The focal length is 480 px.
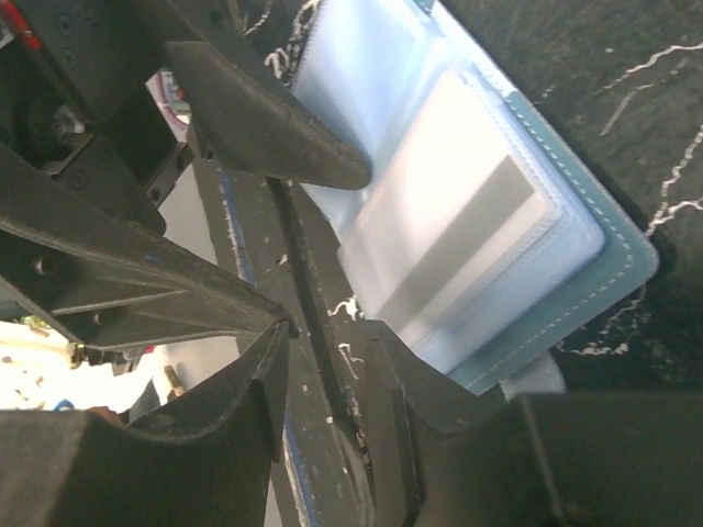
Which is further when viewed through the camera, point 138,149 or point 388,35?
point 138,149

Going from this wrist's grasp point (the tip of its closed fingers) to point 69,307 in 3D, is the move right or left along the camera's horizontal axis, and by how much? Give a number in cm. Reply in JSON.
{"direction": "left", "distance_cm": 8.6}

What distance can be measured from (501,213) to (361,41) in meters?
0.089

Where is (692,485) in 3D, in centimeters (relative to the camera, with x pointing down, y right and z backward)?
(1.4, 2.2, -3.1)

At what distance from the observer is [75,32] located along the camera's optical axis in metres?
0.149

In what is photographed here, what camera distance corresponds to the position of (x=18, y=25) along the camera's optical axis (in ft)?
0.447

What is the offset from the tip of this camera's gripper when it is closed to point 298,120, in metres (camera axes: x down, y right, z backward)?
(-0.073, -0.012, -0.027)

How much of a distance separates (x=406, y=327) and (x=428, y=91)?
0.079 m

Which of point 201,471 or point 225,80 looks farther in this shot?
point 225,80

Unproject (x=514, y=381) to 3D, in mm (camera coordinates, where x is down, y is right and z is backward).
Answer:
(36, 49, -145)

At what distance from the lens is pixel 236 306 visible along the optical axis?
14.4cm

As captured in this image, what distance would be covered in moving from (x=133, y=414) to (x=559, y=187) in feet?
3.948

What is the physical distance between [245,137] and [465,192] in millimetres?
97

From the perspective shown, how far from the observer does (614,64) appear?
0.358 feet

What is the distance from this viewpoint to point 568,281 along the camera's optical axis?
0.121 metres

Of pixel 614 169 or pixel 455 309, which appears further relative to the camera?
pixel 455 309

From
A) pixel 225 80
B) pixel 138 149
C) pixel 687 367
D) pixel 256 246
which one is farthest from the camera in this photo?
pixel 256 246

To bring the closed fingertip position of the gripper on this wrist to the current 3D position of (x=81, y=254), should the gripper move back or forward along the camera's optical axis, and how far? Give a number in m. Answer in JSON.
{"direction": "back", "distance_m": 0.022}

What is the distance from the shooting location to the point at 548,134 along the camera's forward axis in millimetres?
122

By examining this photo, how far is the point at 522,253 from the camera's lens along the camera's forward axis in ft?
0.412

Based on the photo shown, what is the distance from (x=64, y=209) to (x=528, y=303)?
5.04 inches

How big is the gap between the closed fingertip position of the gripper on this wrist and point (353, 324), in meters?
0.073

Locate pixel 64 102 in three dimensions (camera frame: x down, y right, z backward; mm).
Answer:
(-55, -98, -158)

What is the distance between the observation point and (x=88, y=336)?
0.540ft

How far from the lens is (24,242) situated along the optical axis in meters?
0.139

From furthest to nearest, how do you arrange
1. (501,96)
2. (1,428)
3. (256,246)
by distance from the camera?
(256,246) > (501,96) > (1,428)
